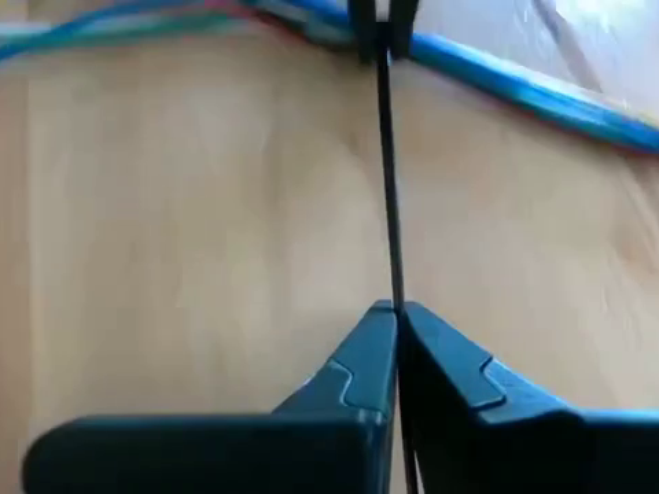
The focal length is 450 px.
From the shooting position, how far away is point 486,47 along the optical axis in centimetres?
15.4

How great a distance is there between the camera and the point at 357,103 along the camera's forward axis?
137 mm

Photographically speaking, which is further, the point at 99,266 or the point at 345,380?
the point at 99,266

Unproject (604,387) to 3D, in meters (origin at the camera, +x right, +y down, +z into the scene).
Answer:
(0.073, 0.037, 0.112)

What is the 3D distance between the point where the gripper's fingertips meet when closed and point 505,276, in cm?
3.6

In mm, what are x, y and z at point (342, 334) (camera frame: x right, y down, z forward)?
(3, 22, 110)

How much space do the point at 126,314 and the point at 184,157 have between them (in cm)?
4.4

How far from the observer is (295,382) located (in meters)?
0.104

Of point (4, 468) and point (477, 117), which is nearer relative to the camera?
point (4, 468)

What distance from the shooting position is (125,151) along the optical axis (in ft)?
0.399

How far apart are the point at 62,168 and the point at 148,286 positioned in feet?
0.131

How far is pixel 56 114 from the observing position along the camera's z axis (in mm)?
124

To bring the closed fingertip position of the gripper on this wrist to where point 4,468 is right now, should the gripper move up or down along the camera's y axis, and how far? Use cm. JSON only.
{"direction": "down", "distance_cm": 2.5}

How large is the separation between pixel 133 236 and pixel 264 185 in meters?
0.035

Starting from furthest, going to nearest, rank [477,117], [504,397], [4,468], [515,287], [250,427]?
[477,117], [515,287], [4,468], [504,397], [250,427]

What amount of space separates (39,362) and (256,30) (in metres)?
0.111

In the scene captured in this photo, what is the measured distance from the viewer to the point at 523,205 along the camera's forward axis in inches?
5.15

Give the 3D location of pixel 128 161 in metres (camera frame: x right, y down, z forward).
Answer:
(-0.053, -0.023, 0.121)

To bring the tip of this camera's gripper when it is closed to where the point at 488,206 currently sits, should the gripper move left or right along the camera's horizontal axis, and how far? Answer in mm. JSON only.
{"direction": "right", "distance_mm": 29}

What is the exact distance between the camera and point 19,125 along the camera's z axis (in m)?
0.121

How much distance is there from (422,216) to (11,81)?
11.8 cm

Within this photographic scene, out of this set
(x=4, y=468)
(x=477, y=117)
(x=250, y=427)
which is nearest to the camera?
(x=250, y=427)

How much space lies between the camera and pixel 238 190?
12.1 centimetres

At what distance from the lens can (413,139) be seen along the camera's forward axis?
13.5cm

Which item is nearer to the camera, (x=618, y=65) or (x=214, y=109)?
(x=214, y=109)

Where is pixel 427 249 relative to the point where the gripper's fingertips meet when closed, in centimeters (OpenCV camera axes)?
(0.9, -1.8, 1.3)

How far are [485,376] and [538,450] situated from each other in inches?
1.03
